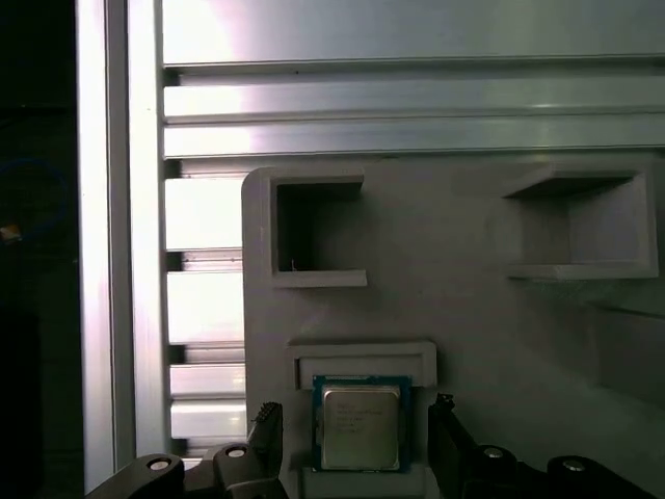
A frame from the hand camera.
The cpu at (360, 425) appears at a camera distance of 15.5 centimetres.
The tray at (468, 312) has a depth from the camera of 16.9 centimetres.
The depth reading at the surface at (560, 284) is 16.9 centimetres.
